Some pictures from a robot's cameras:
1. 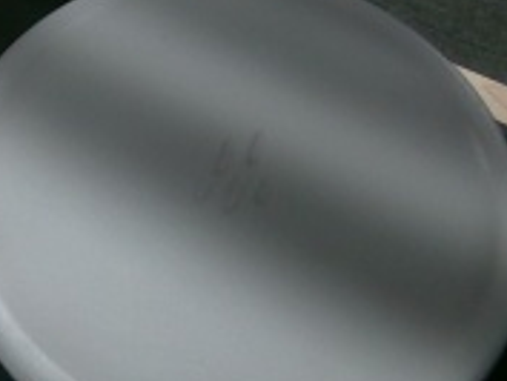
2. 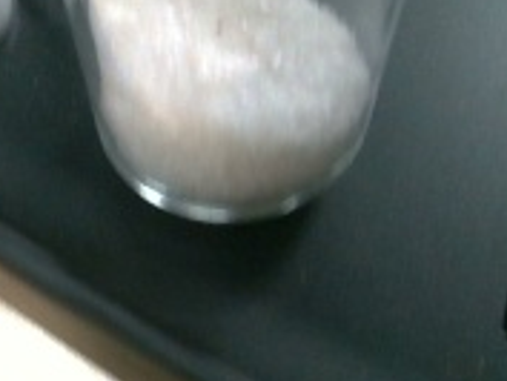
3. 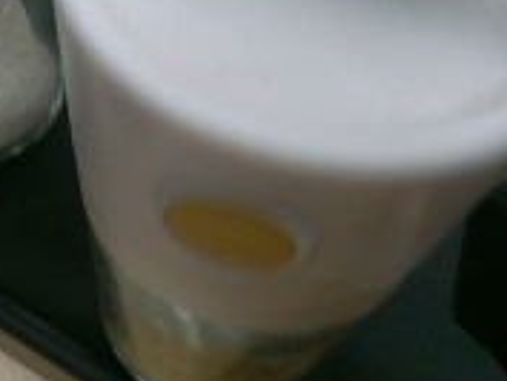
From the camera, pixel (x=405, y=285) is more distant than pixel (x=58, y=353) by 0.03 meters.
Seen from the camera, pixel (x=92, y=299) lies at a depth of 0.18 meters.
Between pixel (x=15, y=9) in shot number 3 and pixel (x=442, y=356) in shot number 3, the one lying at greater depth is pixel (x=442, y=356) in shot number 3.
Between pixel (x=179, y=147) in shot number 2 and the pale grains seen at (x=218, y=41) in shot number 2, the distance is 0.03 meters.
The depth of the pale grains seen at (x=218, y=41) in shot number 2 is 0.09 meters.
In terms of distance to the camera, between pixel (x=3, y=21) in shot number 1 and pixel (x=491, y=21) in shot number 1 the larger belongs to pixel (x=491, y=21) in shot number 1.
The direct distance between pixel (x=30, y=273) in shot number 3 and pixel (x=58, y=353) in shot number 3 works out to 0.03 meters.
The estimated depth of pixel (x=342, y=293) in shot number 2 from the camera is 0.13 meters.
